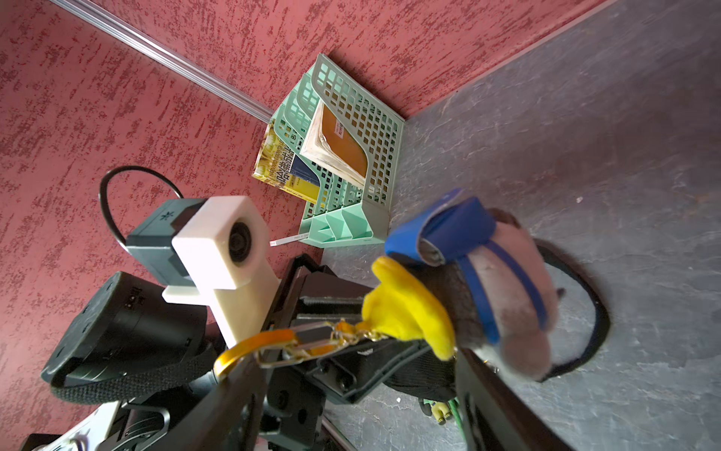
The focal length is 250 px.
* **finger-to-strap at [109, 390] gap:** 6.3 inches
